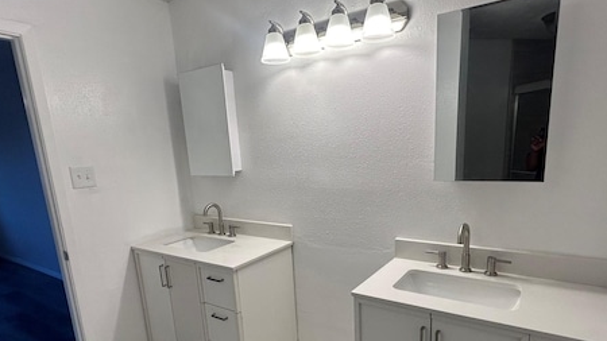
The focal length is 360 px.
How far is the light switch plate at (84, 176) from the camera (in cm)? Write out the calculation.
Edge pixels: (70, 177), (95, 177)
Physical size ≈ 14.1 cm
Size in pixels = 95 - 70 = 25 px
Depth = focal length · physical size / size in pixels = 360 · 14.1 / 25 = 203.0 cm
